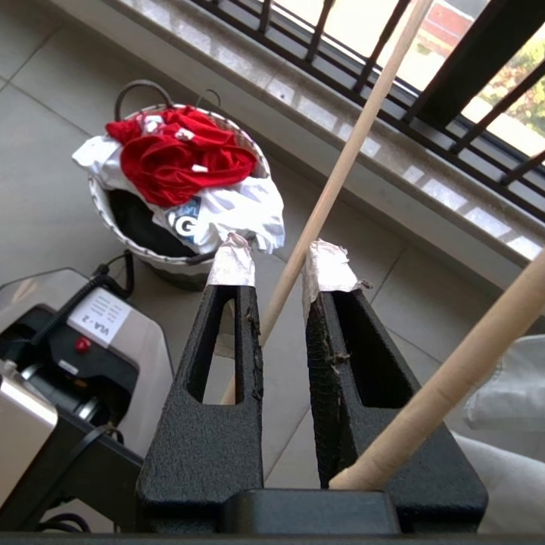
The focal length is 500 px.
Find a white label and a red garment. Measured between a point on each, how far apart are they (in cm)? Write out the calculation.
White label: pixel (102, 311), depth ≈ 102.8 cm
Red garment: pixel (160, 156), depth ≈ 94.0 cm
Offset across the image ≈ 33.0 cm
Depth offset = 102.8 − 94.0 = 8.8 cm
Distance = √(offset across the image² + depth offset²) = √(33.0² + 8.8²) = 34.2 cm
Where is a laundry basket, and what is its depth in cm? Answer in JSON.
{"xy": [183, 271], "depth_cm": 103.9}
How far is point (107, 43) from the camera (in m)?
1.406
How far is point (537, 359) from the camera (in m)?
0.729
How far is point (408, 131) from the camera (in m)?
1.089
